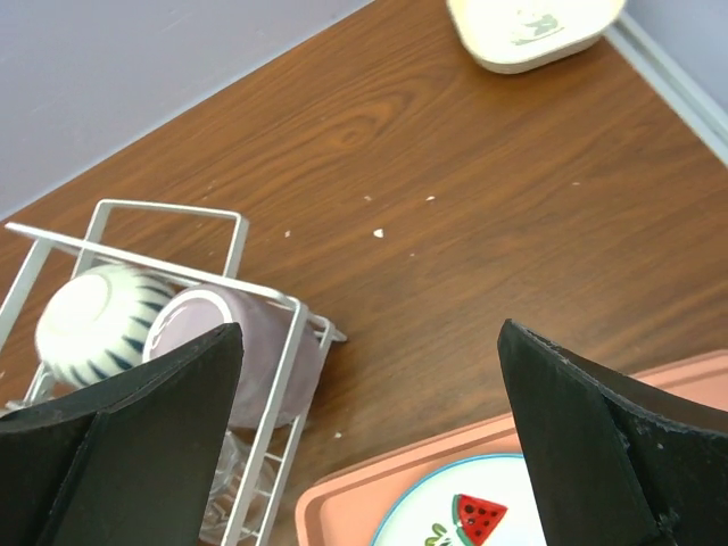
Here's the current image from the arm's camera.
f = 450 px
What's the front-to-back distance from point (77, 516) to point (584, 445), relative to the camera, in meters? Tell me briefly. Close to 0.021 m.
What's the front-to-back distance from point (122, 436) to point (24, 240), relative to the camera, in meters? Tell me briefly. Close to 0.458 m.
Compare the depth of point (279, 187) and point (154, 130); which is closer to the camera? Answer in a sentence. The closer one is point (279, 187).
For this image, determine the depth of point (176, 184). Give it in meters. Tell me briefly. Around 0.498 m.
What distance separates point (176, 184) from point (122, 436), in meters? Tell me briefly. Around 0.474 m, point to point.
